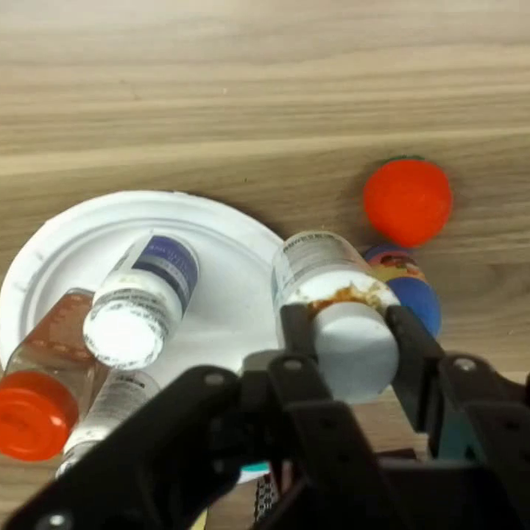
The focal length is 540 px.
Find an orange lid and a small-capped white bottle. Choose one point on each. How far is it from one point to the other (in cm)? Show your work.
Orange lid: at (30, 407), depth ~ 24.9 cm
Small-capped white bottle: at (145, 293), depth ~ 26.1 cm
Offset across the image ~ 7.3 cm
Depth offset = 26.1 - 24.9 = 1.2 cm
Straight-line distance = sqrt(offset across the image**2 + depth offset**2) = sqrt(7.3**2 + 1.2**2) = 7.4 cm
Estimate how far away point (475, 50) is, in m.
0.275
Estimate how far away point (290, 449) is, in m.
0.099
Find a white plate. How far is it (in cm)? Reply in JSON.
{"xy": [66, 258], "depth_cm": 32.6}
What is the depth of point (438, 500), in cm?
8.8
